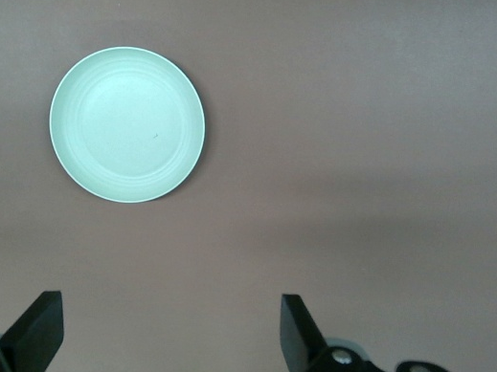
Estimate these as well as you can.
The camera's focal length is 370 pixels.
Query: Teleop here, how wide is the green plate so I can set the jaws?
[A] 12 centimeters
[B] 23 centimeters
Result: B
